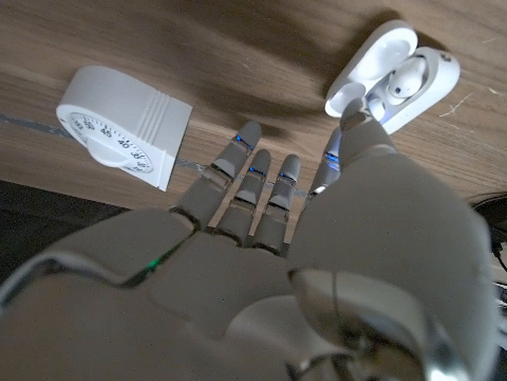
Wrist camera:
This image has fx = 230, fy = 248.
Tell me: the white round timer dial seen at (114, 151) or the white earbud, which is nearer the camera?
white earbud
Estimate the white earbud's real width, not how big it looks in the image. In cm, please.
1.5
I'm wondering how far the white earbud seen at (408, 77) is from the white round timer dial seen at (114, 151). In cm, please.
20.4
